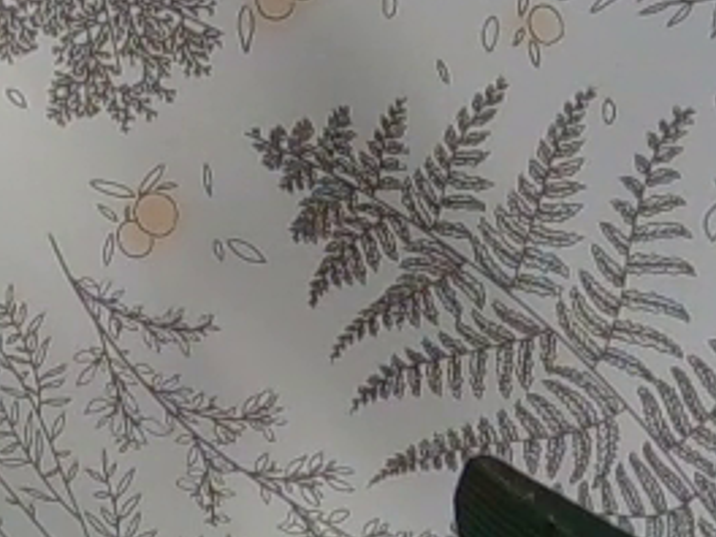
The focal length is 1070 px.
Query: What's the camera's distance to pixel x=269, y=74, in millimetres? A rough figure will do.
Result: 234mm.
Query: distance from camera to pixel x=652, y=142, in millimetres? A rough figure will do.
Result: 236mm.
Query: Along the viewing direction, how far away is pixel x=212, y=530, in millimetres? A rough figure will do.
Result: 247mm.
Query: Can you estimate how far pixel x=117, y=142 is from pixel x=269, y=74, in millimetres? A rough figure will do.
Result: 37mm.
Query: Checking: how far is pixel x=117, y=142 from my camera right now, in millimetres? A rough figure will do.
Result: 235mm.
